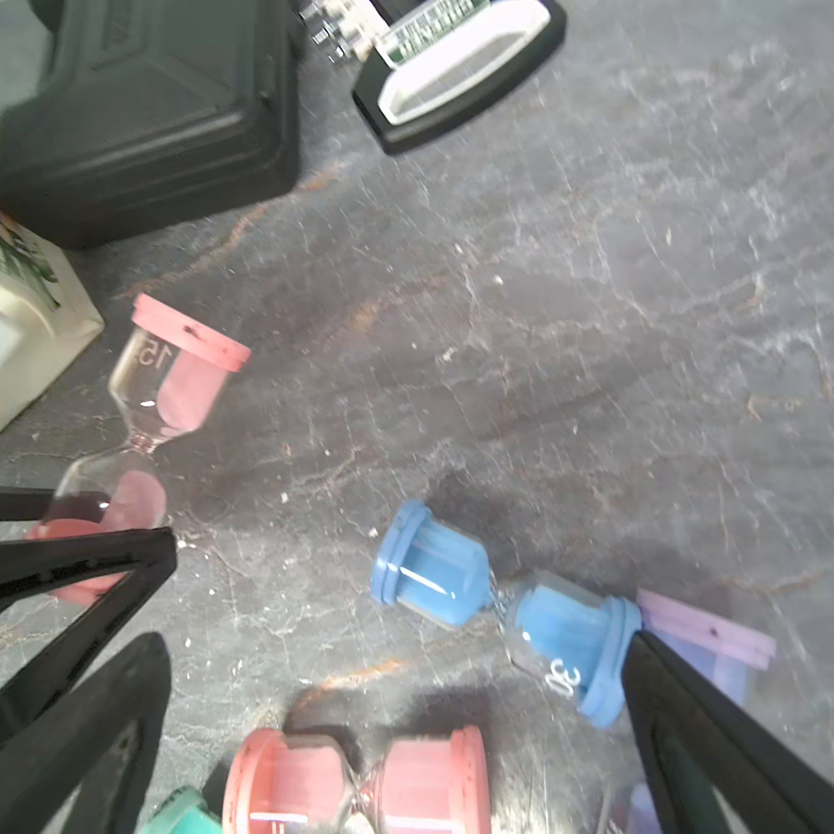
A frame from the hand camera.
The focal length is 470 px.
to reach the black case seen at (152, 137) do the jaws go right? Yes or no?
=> no
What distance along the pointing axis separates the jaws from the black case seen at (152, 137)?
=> roughly 23.4 cm
